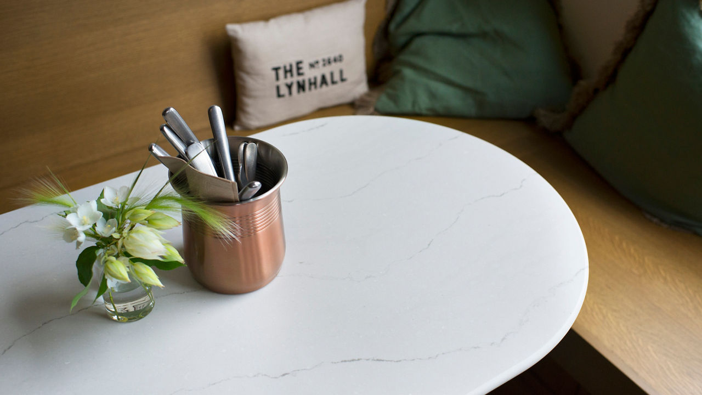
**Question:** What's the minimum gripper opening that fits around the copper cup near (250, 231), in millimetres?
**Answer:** 134 millimeters

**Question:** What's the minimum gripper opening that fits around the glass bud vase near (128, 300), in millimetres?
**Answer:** 53 millimeters

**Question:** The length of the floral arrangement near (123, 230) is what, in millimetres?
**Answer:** 217 millimeters

